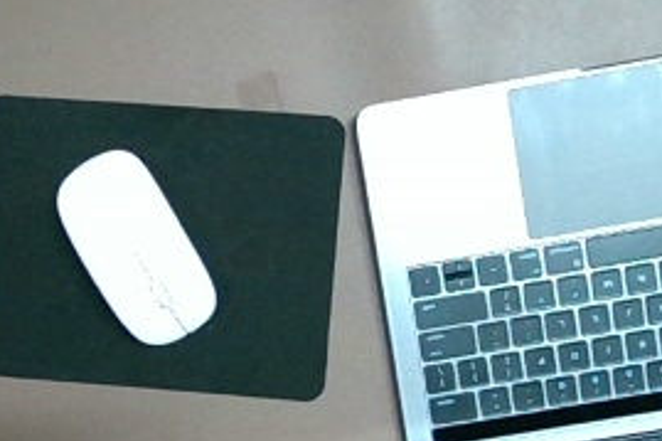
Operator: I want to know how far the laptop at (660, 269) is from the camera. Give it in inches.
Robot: Around 20.7 in.
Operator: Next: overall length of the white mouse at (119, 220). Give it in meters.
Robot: Around 0.110 m.
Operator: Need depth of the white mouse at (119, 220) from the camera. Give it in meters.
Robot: Around 0.526 m.
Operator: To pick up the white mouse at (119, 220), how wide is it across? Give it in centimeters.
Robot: Around 5.7 cm.
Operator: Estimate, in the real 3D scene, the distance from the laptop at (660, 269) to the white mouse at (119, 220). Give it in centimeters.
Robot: Around 30.1 cm.
